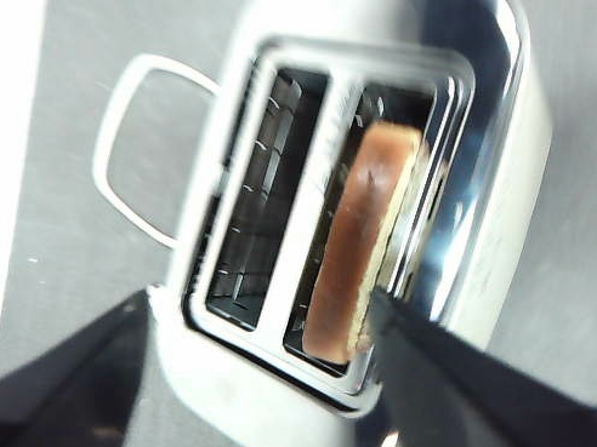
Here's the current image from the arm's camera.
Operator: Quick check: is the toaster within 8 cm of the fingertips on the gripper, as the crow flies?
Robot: No
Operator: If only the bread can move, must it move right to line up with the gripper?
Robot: No
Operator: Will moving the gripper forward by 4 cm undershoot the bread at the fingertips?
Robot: Yes
